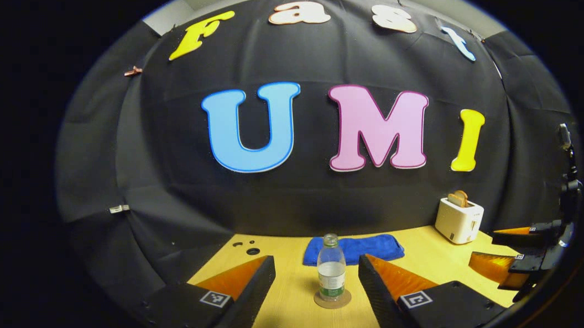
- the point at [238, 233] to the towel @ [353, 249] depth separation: 6 inches
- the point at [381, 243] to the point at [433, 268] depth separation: 7 inches
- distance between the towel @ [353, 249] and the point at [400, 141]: 16 inches
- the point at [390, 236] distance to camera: 20 inches
